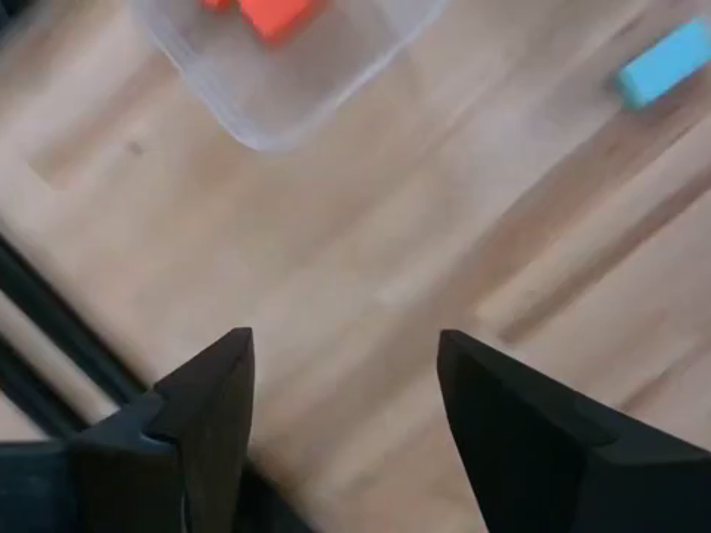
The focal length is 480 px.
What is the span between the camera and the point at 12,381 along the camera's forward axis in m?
0.322

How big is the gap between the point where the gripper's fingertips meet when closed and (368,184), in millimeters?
246

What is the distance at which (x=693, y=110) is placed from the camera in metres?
0.357

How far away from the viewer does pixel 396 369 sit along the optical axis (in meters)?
0.365

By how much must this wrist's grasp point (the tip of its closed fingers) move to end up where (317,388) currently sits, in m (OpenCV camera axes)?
(-0.030, 0.072, 0.252)

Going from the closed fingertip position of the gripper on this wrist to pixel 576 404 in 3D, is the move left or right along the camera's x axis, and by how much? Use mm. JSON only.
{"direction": "right", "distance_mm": 32}

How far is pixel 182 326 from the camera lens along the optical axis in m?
0.345

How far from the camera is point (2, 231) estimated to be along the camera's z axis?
32.3 centimetres

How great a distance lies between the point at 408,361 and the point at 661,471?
0.319 meters

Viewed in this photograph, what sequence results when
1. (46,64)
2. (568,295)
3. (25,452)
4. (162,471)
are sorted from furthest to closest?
(568,295)
(46,64)
(162,471)
(25,452)

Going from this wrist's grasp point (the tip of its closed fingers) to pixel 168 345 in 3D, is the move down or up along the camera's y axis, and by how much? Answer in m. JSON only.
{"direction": "down", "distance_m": 0.039}

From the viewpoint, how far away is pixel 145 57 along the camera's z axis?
31.6cm

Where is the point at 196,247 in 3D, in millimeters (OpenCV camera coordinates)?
(-115, -13, 338)

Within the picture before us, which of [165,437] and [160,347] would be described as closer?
[165,437]

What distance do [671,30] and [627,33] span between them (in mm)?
31

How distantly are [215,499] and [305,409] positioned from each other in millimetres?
296

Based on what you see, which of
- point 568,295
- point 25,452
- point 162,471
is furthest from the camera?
point 568,295

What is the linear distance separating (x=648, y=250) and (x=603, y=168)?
0.071m

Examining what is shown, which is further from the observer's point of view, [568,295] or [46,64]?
[568,295]

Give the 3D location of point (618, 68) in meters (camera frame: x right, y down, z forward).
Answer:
(0.181, -0.137, 0.347)

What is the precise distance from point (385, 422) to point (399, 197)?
0.561 ft

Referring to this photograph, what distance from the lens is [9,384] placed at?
12.66 inches

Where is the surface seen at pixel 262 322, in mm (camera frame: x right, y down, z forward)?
(-69, 41, 350)

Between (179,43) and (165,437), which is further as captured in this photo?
(179,43)

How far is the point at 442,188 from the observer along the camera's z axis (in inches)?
13.71

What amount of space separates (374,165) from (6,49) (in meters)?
0.264

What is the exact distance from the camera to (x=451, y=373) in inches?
3.97
